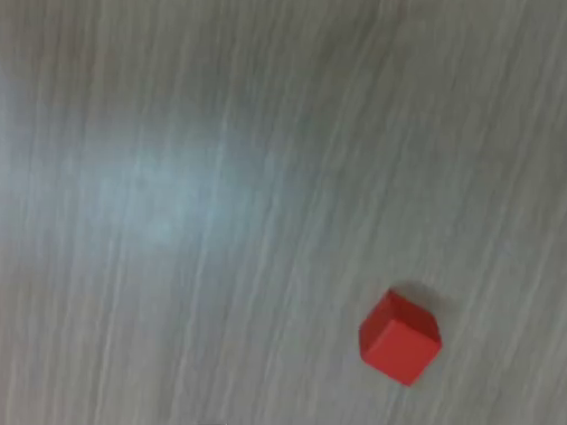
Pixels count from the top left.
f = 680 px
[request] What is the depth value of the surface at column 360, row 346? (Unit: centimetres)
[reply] About 30.4 centimetres
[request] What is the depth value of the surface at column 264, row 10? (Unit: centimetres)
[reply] About 26.7 centimetres
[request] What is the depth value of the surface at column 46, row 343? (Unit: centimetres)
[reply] About 33.1 centimetres
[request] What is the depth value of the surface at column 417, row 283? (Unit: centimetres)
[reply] About 30.7 centimetres
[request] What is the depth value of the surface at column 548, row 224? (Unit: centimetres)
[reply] About 29.3 centimetres
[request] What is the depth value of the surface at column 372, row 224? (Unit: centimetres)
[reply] About 29.8 centimetres
